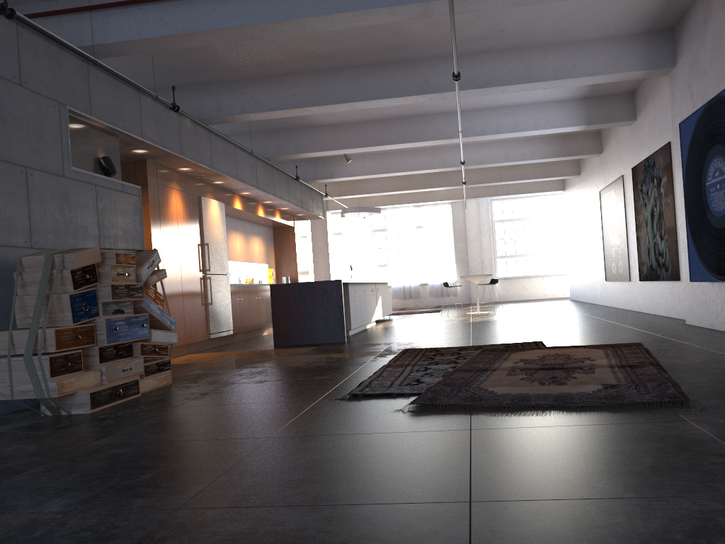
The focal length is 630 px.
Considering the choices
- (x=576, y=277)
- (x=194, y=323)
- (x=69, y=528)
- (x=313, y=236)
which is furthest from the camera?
(x=313, y=236)

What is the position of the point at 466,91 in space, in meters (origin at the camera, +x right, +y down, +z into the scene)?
(1.08, -2.74, 8.85)

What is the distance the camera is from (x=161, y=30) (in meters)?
6.31

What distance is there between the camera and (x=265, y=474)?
108 inches

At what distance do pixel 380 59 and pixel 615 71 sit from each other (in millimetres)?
3214

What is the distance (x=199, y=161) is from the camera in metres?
8.90

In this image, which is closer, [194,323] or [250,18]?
[250,18]

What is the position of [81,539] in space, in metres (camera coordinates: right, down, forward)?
(-1.04, 0.86, 2.13)

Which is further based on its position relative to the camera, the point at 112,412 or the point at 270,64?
the point at 270,64

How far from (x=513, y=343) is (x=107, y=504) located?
558 cm

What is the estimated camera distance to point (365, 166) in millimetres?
14847

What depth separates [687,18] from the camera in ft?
25.7

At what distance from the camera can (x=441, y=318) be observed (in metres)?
14.4

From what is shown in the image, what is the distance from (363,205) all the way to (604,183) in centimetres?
872

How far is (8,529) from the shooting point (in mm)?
2278

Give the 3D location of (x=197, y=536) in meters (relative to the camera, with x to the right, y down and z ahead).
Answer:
(-0.63, 0.83, 2.08)

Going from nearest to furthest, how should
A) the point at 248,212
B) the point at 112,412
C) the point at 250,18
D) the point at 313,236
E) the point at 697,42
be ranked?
the point at 112,412 → the point at 250,18 → the point at 697,42 → the point at 248,212 → the point at 313,236

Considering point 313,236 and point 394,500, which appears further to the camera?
point 313,236

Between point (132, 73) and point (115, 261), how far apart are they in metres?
4.53

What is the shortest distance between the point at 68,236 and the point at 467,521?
517 cm

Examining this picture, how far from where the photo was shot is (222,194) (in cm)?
1095

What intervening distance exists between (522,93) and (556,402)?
8.21 metres

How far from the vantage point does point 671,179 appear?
9.53 m
